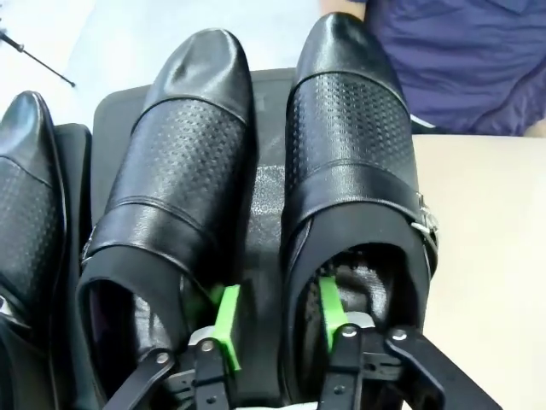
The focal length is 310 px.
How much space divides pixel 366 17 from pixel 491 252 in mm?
315

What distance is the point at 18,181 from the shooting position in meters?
0.16

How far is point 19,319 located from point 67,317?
0.174 ft

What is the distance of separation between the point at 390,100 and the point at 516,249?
0.959ft

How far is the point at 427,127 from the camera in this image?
1.259 ft

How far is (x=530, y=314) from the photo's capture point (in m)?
0.27

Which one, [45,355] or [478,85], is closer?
[45,355]

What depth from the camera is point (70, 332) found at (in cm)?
18.9

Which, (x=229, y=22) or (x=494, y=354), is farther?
(x=229, y=22)

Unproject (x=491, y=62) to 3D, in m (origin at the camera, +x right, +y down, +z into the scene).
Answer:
(0.242, -0.166, 0.255)

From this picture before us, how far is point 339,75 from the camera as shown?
0.476 ft

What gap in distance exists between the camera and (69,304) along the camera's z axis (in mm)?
189

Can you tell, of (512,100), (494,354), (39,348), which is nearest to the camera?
(39,348)

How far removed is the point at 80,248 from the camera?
0.633 ft

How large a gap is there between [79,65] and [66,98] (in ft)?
0.73

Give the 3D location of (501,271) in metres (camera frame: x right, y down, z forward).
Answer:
(0.259, 0.069, 0.283)

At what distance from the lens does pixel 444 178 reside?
1.031 feet
